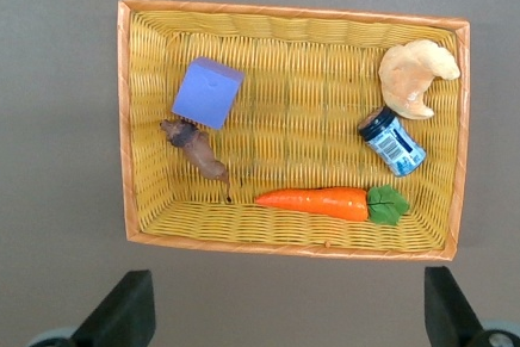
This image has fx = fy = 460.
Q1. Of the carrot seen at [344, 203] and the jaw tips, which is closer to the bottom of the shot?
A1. The jaw tips are nearer the bottom of the shot than the carrot seen at [344, 203].

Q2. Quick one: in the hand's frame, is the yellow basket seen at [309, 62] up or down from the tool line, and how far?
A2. It's 6.6 centimeters up.

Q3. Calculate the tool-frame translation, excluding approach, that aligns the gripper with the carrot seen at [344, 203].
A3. Move 4.3 centimeters right and 10.5 centimeters down.

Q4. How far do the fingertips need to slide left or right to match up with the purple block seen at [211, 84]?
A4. Just about 10.8 centimeters left.

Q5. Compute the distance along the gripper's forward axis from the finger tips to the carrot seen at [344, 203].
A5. Estimated 39.4 centimeters.

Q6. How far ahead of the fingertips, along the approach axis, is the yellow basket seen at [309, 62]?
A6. 42.3 centimeters in the pointing direction.

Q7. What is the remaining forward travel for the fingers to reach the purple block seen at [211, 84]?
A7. 36.2 centimeters ahead.

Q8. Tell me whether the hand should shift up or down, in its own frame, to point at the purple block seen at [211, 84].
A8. It's up.

